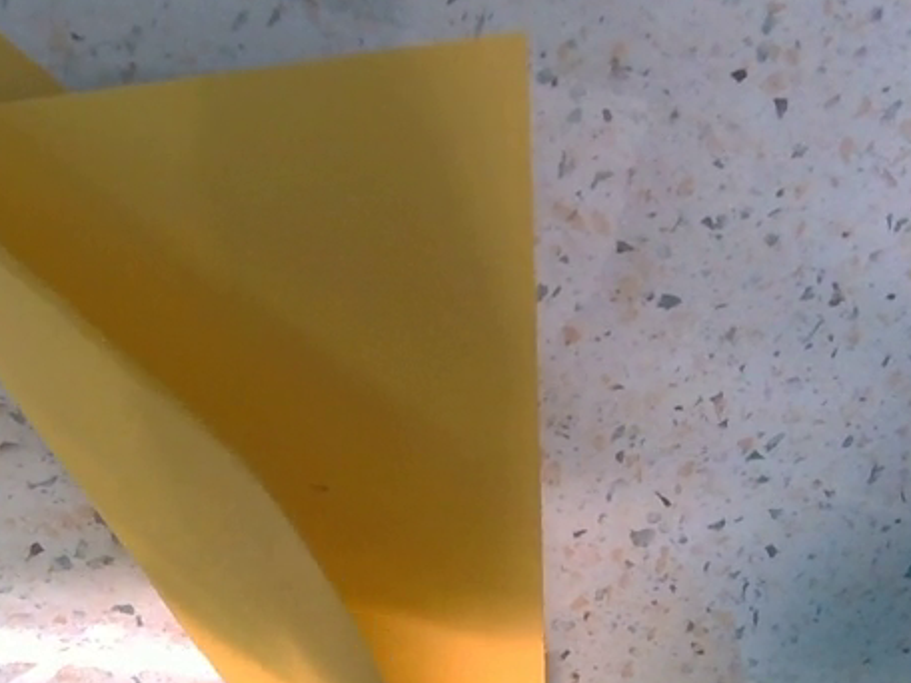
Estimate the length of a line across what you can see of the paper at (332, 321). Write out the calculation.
Actual size ~ 7.3 cm
Endpoints: (92, 501), (529, 175)
Size in the image = sqrt((529 - 92)**2 + (501 - 175)**2) = 545 px
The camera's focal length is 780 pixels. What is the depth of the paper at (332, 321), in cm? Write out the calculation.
Depth = focal length * actual size / size in the image = 780 * 7.3 / 545 = 10.4 cm
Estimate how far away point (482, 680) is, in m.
0.128
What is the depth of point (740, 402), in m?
0.126
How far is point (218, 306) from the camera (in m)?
0.098
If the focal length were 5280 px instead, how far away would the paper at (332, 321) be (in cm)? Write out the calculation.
Depth = focal length * actual size / size in the image = 5280 * 7.3 / 545 = 70.7 cm
